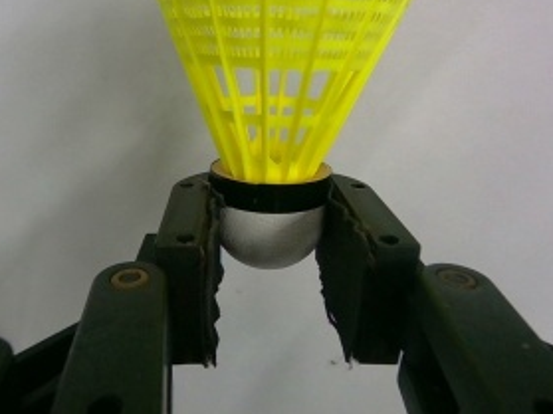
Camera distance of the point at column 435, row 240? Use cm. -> 17.9 cm
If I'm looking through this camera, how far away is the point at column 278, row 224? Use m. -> 0.085 m
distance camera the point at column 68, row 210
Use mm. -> 145 mm
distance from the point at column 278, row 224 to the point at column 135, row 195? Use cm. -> 8.3 cm
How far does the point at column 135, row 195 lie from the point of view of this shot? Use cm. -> 15.0 cm
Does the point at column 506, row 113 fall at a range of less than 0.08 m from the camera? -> no
